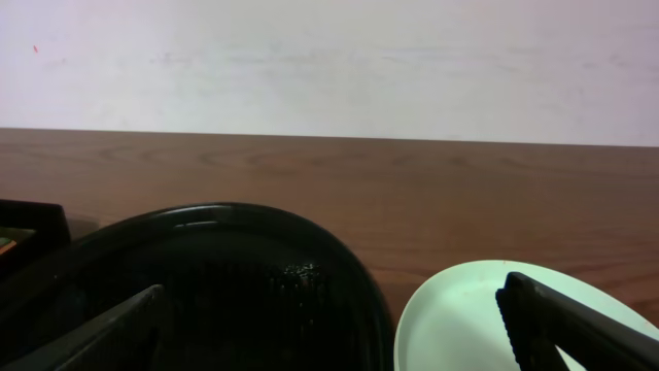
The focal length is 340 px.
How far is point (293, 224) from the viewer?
1.214 ft

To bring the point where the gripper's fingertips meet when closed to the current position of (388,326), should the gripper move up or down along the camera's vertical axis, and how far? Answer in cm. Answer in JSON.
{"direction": "down", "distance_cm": 7.9}

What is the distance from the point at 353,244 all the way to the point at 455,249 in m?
0.108

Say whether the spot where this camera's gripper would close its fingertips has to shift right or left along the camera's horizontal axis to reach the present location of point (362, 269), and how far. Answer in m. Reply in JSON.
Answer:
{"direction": "right", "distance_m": 0.035}

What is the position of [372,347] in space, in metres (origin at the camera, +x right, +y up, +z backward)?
(0.035, -0.125, -0.253)

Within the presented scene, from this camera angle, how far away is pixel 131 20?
57.4cm

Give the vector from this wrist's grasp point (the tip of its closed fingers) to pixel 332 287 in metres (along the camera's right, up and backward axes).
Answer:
(0.005, -0.059, -0.210)

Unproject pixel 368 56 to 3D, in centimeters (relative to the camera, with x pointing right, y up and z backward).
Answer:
(6.8, 20.8, -54.4)

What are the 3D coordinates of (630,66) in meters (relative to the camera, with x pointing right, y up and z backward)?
(0.461, 0.178, -0.502)

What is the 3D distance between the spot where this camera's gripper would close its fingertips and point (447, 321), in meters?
0.213

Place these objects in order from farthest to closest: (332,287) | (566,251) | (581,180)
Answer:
(581,180)
(566,251)
(332,287)

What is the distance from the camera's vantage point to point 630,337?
0.060 metres

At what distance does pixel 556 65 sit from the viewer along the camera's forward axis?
51.5 cm

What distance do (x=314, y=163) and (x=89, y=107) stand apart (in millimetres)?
504

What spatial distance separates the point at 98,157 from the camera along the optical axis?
1.910ft

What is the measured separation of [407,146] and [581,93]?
285 mm

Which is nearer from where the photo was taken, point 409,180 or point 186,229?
point 186,229

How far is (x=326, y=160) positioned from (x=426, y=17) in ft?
0.874

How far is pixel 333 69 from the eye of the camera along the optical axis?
562 millimetres

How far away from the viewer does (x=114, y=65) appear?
621 millimetres

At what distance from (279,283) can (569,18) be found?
54.8 cm

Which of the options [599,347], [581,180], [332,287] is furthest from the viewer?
[581,180]

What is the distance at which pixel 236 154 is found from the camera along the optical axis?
0.575 meters

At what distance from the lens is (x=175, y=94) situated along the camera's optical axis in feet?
2.064

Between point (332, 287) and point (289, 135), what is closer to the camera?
point (332, 287)

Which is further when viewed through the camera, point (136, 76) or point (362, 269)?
point (136, 76)

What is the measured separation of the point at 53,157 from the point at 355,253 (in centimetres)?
58.2
